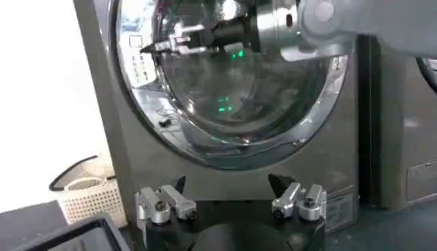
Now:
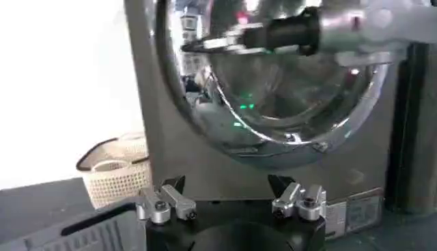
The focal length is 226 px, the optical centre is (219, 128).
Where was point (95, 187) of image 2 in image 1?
[70, 207]
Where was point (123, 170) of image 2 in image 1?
[99, 187]
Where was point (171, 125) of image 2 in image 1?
[134, 138]
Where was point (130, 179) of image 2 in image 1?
[107, 196]
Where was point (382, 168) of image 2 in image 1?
[352, 167]
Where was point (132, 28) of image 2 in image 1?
[88, 45]
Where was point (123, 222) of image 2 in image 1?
[92, 239]
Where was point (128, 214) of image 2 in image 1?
[96, 231]
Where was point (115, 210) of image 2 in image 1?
[82, 228]
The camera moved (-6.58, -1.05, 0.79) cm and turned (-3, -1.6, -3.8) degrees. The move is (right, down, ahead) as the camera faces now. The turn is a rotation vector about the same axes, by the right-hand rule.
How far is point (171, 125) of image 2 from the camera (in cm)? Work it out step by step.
Match in image 1: (134, 138)
Lens distortion: small
With the camera's turn undone = (134, 138) rotated by (3, 1.6, 3.8) degrees = (141, 121)
Shift in x = 141 - 171 = -30 px
Pixels from centre = 141 - 219 = -78 px
Depth = (focal length × move right - pixels from centre × move ahead) / shift = (226 × (-6.58) - (-78) × 0.79) / (-30) = (-1487.08 - (-61.62)) / (-30) = -1425.46 / (-30) = 47.5 cm
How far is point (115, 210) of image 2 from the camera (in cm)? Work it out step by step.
Match in image 1: (82, 228)
Lens distortion: small
With the camera's turn undone = (82, 228) rotated by (3, 1.6, 3.8) degrees = (87, 204)
Shift in x = 87 - 115 = -28 px
Pixels from centre = 87 - 219 = -132 px
Depth = (focal length × move right - pixels from centre × move ahead) / shift = (226 × (-6.58) - (-132) × 0.79) / (-28) = (-1487.08 - (-104.28)) / (-28) = -1382.8 / (-28) = 49.4 cm
